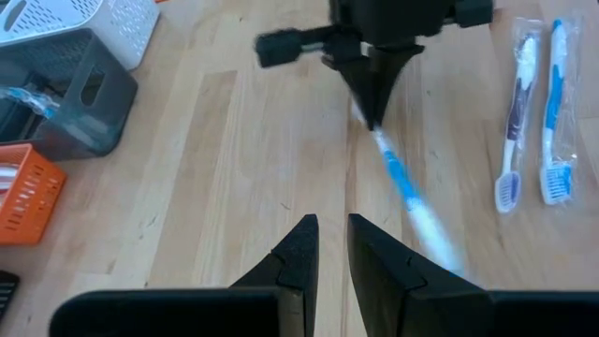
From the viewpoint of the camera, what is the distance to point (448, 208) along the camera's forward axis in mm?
247

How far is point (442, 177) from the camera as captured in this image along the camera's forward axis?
258 millimetres

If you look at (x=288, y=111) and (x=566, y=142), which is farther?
(x=288, y=111)

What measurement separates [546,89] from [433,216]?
155mm

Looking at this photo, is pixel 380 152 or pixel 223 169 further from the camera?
pixel 223 169

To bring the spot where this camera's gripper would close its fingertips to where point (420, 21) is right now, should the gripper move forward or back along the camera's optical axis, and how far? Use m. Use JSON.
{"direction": "forward", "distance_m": 0.084}

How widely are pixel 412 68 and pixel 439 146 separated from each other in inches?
3.71

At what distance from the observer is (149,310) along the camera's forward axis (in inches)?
1.43

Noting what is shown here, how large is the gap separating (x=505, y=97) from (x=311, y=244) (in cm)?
27.8

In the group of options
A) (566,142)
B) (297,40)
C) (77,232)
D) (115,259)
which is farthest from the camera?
(77,232)

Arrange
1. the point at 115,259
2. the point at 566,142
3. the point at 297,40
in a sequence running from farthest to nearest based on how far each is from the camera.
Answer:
the point at 115,259 → the point at 566,142 → the point at 297,40

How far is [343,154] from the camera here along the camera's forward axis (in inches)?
11.50

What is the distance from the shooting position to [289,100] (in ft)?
1.108

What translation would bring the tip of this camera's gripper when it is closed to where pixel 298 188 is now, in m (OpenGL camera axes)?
(-0.014, 0.003, -0.181)

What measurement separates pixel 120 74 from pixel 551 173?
1.536 feet

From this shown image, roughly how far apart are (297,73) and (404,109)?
132 millimetres

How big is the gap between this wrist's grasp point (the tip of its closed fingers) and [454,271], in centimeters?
16.7

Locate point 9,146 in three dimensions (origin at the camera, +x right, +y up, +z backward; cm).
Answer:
(-33.3, 2.9, -34.2)

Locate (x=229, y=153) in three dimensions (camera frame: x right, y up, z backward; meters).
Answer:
(-0.078, 0.019, -0.329)

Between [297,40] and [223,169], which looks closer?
[297,40]

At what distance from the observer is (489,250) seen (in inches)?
8.91

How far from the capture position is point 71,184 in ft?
1.229

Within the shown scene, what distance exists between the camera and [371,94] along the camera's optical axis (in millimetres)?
262

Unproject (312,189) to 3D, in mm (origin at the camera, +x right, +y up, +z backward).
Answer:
(10, -17, -286)

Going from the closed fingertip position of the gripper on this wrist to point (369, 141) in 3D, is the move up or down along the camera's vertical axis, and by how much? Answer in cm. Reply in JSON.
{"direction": "up", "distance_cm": 4.8}

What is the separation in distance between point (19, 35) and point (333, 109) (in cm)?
48.3

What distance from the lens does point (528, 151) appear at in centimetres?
24.7
